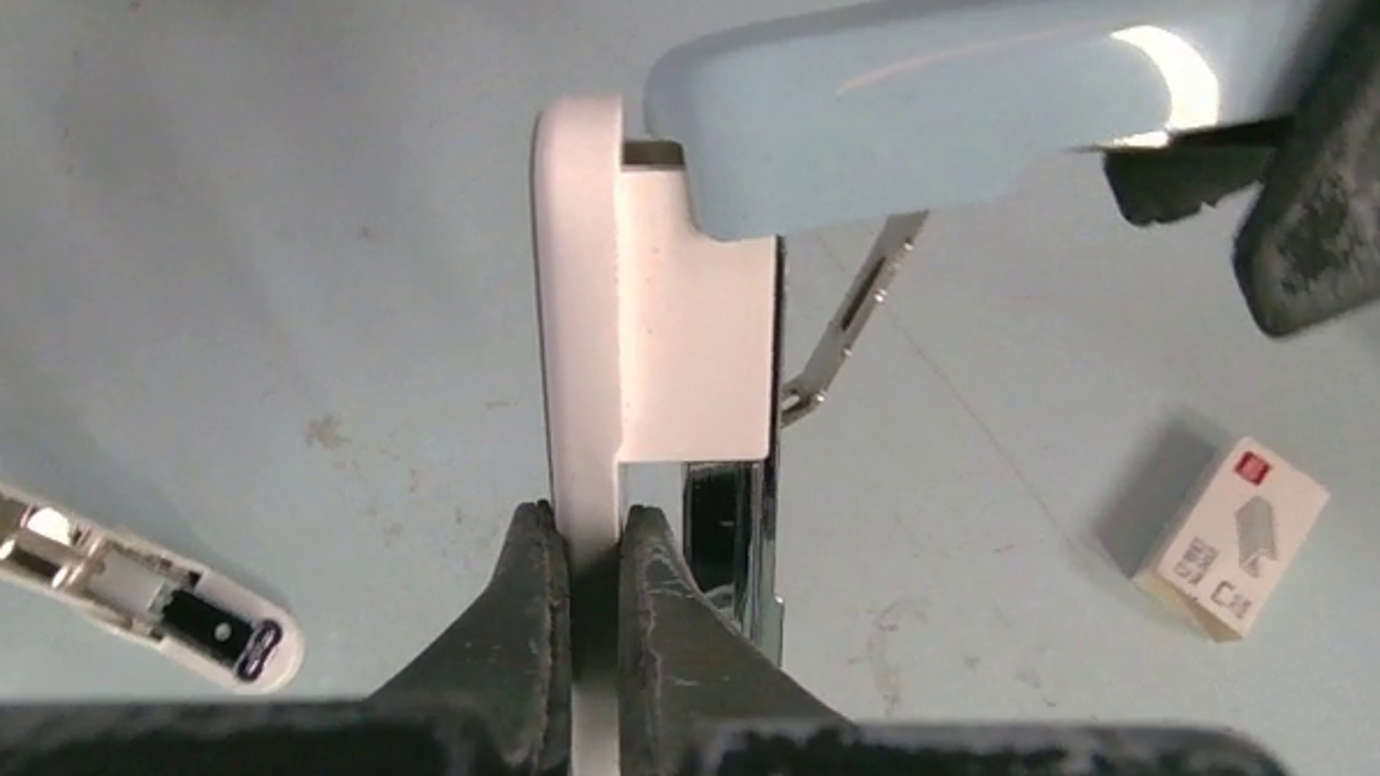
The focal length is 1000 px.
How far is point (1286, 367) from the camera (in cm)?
32.2
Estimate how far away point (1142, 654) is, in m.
0.30
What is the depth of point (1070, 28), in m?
0.10
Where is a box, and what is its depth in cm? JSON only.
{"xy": [1228, 547], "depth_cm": 28.8}
